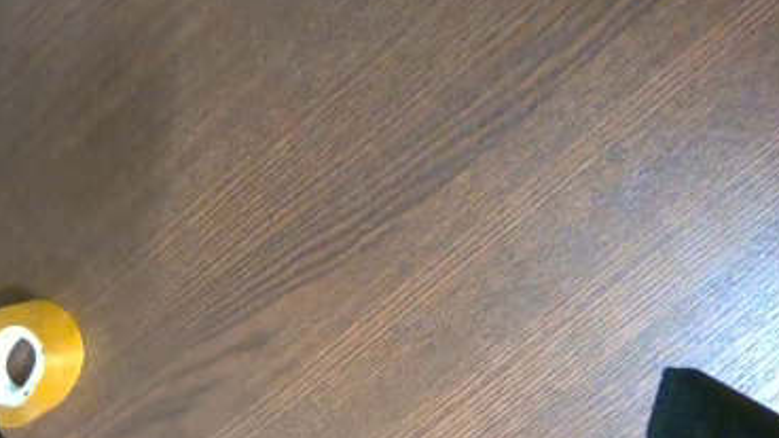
how much further forward from the gripper tips to the yellow tape roll
Give it in cm. 18.5cm
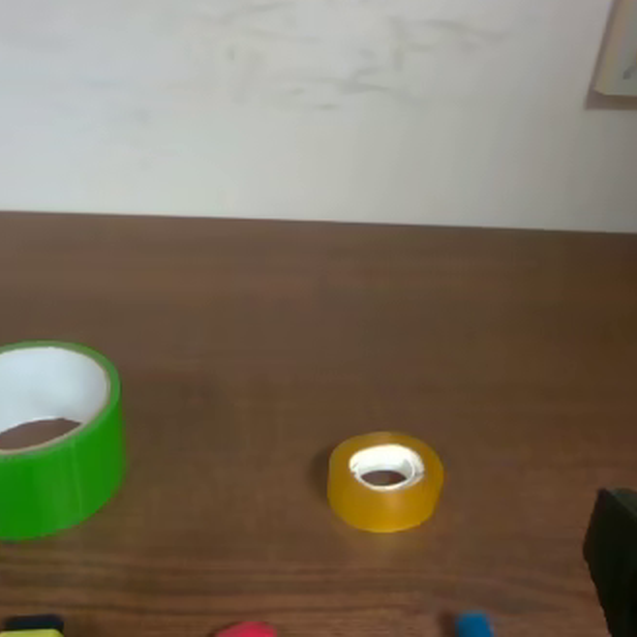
how much further forward from the gripper tips to the yellow tape roll seen at (384, 483)
Give it in cm. 17.9cm
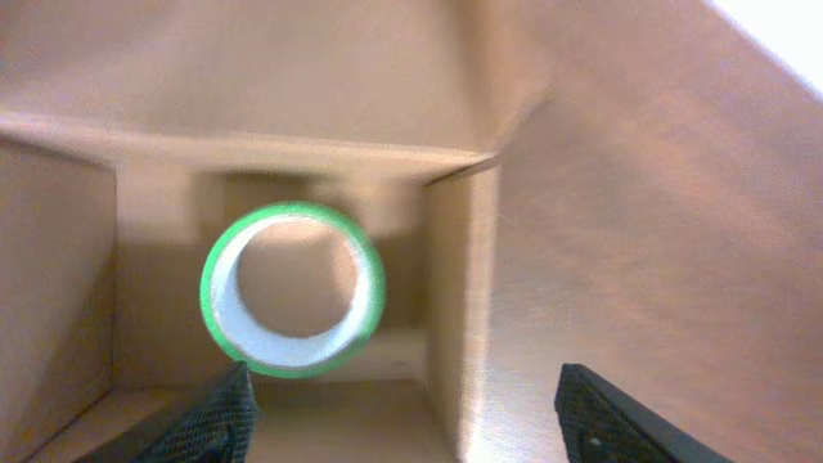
how much further forward from the gripper tips to the green tape roll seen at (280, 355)
Give it in cm. 11.1cm
